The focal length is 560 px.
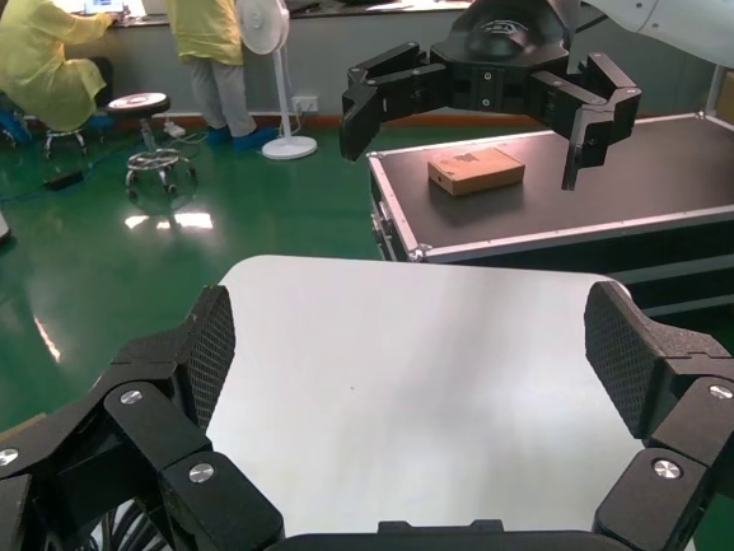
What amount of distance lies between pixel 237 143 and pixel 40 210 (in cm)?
122.6

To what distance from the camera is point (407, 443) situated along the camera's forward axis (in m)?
0.550

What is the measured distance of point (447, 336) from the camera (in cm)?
67.4

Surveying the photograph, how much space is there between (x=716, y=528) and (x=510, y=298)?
40.57 inches

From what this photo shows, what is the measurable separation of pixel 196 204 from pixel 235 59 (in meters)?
1.005

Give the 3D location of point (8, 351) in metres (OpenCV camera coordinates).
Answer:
(-1.251, 0.266, 1.931)

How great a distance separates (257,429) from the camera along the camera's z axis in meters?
0.584

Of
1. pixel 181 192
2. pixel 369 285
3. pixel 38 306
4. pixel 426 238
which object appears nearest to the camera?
pixel 369 285

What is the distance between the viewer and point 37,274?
91.87 inches

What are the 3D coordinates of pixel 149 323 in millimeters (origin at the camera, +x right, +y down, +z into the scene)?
(-809, 180, 2065)

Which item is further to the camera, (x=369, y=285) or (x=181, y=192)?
(x=181, y=192)

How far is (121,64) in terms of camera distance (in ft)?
12.089

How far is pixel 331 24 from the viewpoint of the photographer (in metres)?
3.349

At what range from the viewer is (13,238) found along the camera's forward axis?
256.6 centimetres

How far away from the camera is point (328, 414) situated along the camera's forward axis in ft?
1.942

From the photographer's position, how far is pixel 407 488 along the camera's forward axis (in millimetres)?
510

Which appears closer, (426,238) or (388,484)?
(388,484)

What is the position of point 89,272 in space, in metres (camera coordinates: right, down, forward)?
(-1.168, -0.011, 2.336)

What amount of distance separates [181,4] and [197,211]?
1271 millimetres

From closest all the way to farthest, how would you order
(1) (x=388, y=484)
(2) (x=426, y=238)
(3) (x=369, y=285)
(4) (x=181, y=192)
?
1. (1) (x=388, y=484)
2. (3) (x=369, y=285)
3. (2) (x=426, y=238)
4. (4) (x=181, y=192)

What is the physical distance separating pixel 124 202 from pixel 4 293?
0.818 m

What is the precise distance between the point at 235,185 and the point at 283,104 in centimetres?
61.5

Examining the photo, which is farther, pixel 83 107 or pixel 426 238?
pixel 83 107
